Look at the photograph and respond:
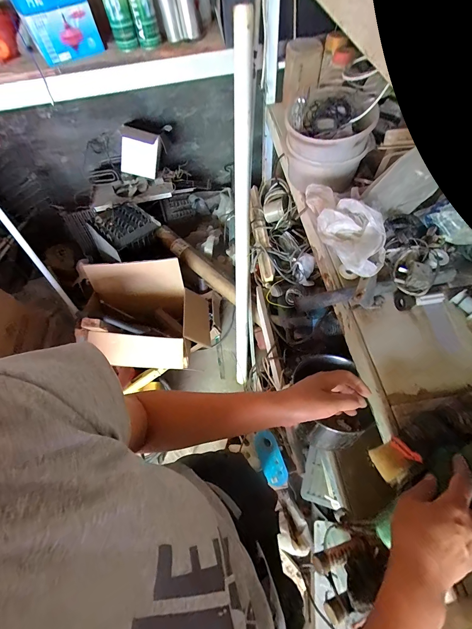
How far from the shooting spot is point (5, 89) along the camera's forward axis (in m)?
0.758

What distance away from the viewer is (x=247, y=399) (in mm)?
388

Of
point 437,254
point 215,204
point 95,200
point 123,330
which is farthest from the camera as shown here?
point 215,204

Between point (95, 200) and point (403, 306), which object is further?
point (95, 200)

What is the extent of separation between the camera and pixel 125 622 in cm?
16.2

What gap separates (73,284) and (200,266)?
0.642 meters

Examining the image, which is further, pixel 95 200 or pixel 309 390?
pixel 95 200

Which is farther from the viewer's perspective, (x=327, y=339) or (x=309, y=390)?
(x=327, y=339)

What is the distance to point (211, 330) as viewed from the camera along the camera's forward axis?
4.572ft

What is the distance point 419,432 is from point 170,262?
105.5 cm

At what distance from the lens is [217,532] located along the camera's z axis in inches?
9.72

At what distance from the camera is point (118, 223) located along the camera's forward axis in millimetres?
1278

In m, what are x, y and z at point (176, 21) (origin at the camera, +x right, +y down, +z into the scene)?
(-0.167, -0.823, 0.801)

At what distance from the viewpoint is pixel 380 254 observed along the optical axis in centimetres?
52.6

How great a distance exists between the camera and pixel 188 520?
0.224m

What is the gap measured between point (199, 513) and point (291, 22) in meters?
1.062

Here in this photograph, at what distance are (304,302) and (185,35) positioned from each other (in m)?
0.906

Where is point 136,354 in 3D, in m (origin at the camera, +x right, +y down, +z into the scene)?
(-0.408, 0.164, 1.172)

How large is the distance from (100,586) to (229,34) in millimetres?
1094

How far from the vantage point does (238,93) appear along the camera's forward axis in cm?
78.8

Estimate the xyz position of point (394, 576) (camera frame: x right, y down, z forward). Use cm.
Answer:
(15.7, 26.1, 28.4)

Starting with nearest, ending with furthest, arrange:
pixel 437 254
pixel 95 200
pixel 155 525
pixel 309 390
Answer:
pixel 155 525, pixel 309 390, pixel 437 254, pixel 95 200

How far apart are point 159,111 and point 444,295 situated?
1.563 meters
